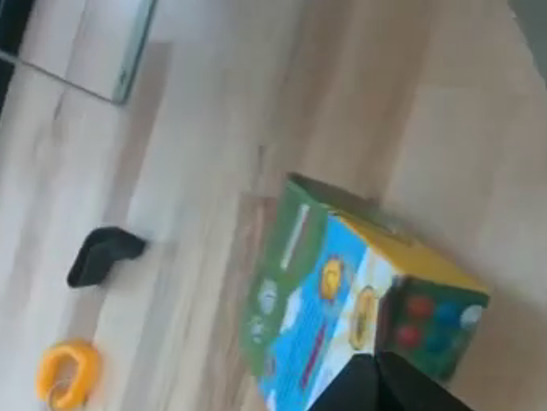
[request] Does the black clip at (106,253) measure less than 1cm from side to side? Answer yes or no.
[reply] No
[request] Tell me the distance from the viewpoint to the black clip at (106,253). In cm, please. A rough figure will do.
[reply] I'd say 30cm.
